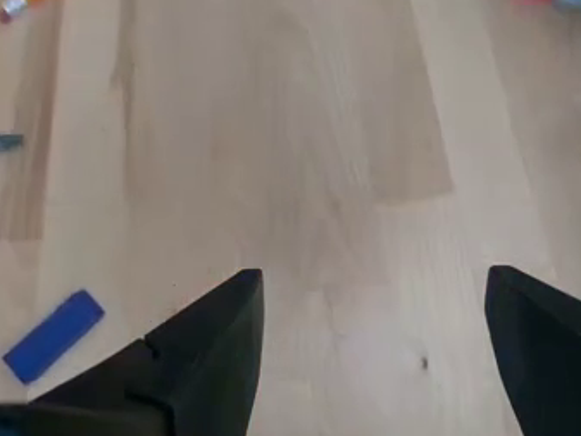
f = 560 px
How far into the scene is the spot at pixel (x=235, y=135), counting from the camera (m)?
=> 0.338
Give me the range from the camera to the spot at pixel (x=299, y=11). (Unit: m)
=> 0.372
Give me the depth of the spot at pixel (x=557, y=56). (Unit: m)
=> 0.358
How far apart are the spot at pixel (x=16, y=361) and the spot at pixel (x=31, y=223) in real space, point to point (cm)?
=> 7.6
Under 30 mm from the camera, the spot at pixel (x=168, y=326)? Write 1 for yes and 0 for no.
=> 0
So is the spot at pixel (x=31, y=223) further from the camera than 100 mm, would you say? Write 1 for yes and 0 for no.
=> 1
